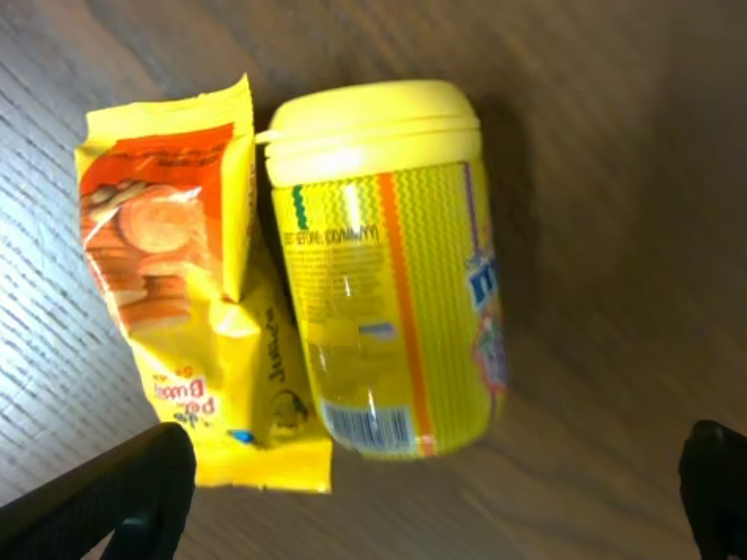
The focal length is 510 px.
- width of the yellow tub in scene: 0.052 m
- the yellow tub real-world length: 0.092 m
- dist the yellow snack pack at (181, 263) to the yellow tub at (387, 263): 0.057 m
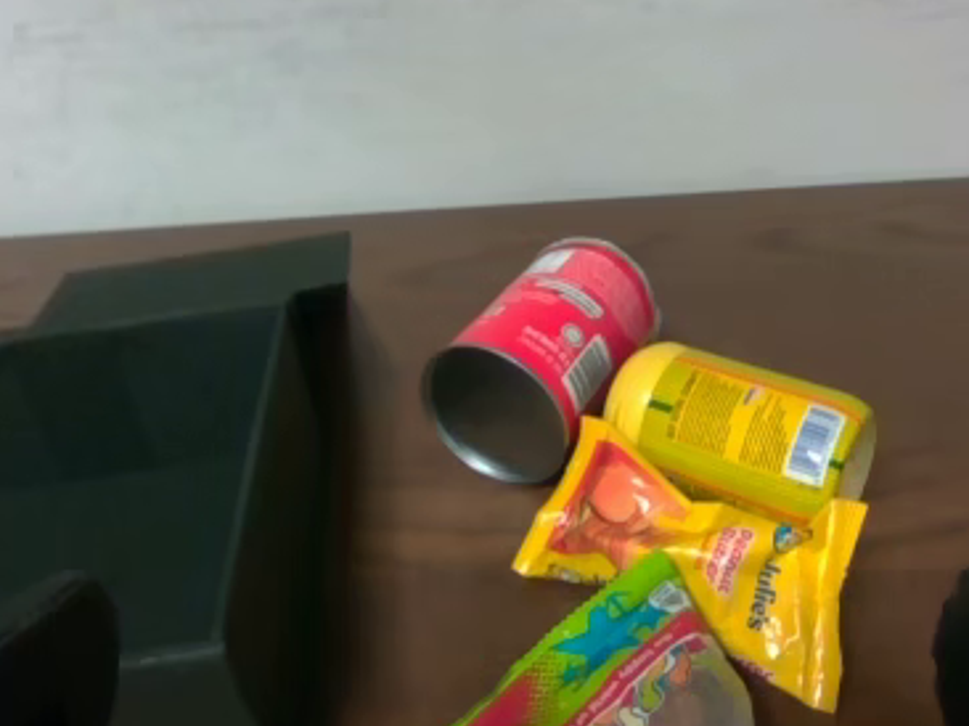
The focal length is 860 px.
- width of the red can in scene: 0.060 m
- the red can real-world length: 0.119 m
